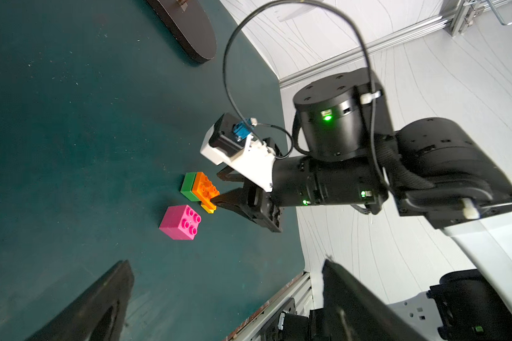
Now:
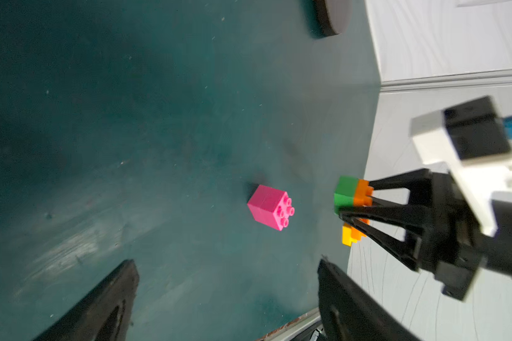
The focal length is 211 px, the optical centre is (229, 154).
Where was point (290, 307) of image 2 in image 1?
[246, 301]
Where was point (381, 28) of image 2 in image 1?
[259, 40]
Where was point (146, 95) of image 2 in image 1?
[3, 173]
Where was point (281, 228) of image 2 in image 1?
[192, 236]
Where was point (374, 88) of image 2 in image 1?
[273, 87]
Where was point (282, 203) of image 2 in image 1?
[185, 216]
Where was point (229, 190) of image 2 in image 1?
[133, 223]
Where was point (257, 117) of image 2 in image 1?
[145, 151]
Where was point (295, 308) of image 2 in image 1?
[252, 300]
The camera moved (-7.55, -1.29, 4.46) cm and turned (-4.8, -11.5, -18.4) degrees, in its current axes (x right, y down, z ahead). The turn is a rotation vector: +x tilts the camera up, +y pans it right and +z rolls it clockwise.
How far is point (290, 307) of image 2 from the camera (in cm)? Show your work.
In image 1: (246, 301)
Lens distortion: small, but non-square pixels can throw off triangulation
Depth: about 37.4 cm
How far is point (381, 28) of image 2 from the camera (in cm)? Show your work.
In image 1: (259, 40)
Lens distortion: small, but non-square pixels can throw off triangulation
Depth: about 59.7 cm
